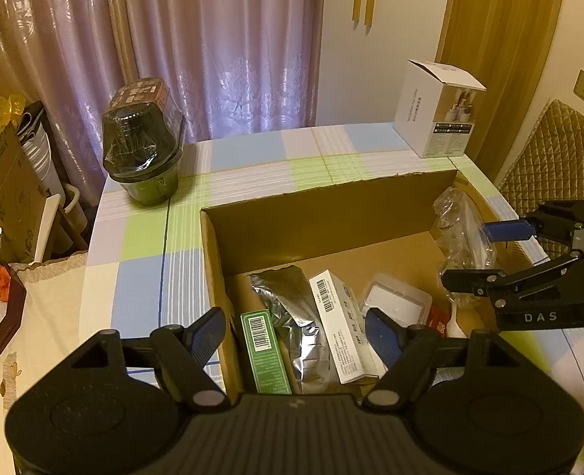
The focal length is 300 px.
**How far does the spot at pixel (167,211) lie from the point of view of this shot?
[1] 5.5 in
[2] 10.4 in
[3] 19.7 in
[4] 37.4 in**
3

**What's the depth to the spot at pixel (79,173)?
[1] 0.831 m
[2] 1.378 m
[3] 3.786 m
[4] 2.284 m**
2

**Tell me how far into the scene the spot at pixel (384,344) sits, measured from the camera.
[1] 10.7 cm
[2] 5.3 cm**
1

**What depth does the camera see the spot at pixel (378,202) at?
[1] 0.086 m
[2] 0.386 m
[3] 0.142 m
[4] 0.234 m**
2

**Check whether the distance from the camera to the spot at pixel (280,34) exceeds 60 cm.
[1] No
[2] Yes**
2

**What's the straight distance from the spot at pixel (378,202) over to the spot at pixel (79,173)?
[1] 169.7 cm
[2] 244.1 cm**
1

